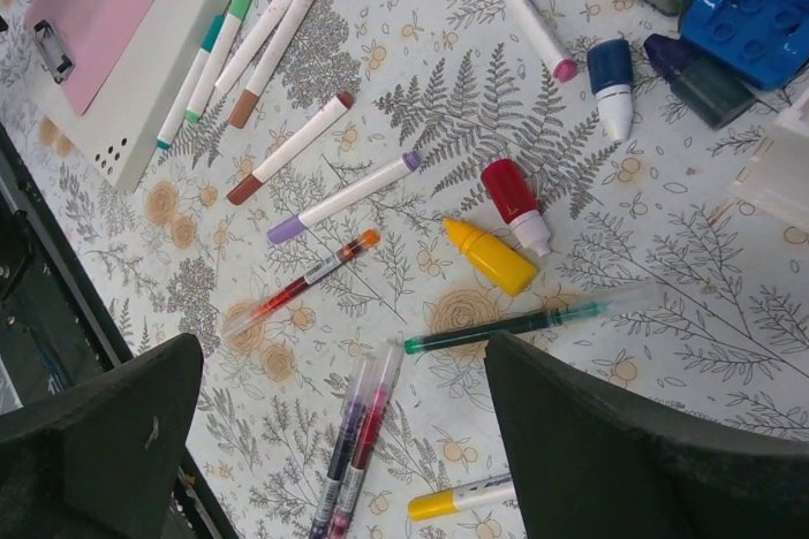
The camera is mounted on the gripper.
From the tips of the fingers, how far forward along the approach axis is the small yellow bottle seen at (494, 259)? No need to be exact. Tell me briefly.
Estimated 4 inches.
Side offset from my fingertips to the small yellow bottle seen at (494, 259)? No need to be exact. Tell me briefly.
My estimate is 3 inches to the right.
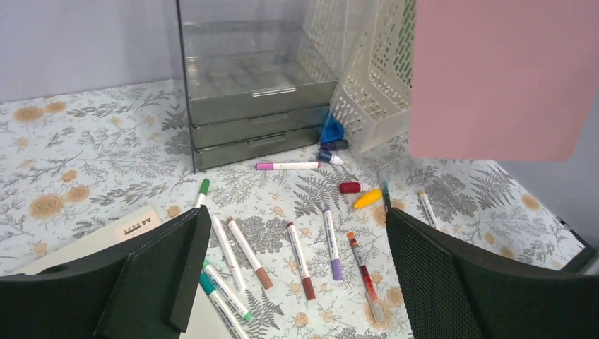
From the tips of the fingers, how far forward along the approach axis is the green pen seen at (205, 186)? No need to be exact. Tell me briefly.
Estimated 9 inches.
Side offset from my fingertips to the small yellow bottle seen at (373, 195)? No need to be exact. Tell me briefly.
My estimate is 5 inches to the right.
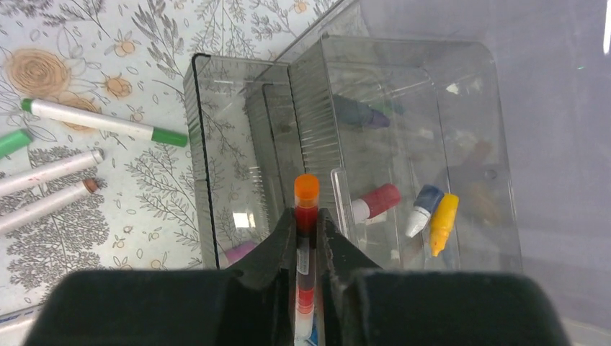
From the tips of the fingers, how far forward along the approach axis is the green-capped marker seen at (16, 140)? No need to be exact. Tell me briefly.
Estimated 4 inches.
Side offset from my fingertips to the green-capped marker seen at (16, 140)? No need to be exact. Tell me briefly.
My estimate is 9 inches to the left.
